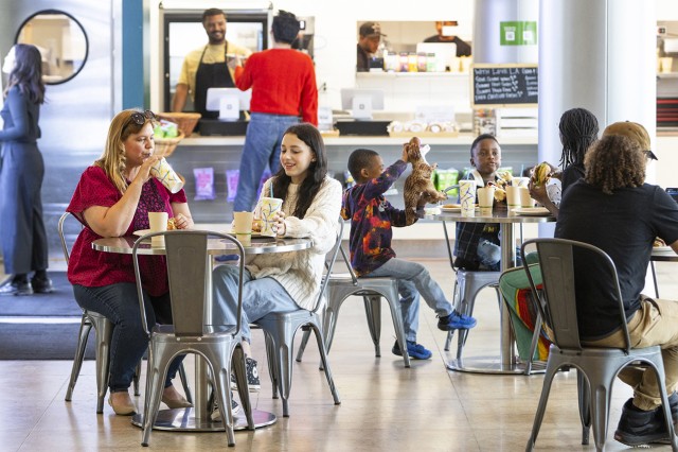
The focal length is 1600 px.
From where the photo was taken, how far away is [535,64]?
1272cm

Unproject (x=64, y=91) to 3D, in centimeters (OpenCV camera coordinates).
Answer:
(-215, -105, 1251)

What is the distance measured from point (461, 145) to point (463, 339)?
5389mm

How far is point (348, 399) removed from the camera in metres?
6.84

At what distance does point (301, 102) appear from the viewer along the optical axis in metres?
11.8

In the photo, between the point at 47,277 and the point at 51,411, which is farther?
the point at 47,277

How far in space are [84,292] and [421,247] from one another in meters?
7.50

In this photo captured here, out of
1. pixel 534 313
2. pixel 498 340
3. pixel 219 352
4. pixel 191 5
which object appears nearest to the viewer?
pixel 219 352

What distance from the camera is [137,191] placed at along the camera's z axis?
621 centimetres

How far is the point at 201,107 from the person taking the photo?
1448 cm

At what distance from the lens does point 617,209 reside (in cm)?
536

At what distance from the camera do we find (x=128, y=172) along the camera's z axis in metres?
6.52

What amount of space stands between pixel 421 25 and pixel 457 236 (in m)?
8.76

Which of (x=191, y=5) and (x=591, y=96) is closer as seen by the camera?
(x=591, y=96)

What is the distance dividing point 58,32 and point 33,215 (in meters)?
2.15

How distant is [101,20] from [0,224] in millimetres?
2140

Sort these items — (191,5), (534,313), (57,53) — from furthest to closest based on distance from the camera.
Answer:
(191,5)
(57,53)
(534,313)

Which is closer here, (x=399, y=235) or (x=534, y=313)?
(x=534, y=313)

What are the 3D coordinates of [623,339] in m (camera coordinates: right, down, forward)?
(0.95, 0.38, 5.35)

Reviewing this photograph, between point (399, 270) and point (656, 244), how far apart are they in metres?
1.98

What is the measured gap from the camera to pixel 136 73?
1144cm

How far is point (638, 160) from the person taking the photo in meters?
5.36

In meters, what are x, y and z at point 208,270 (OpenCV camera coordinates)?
(-0.48, 0.16, 5.84)
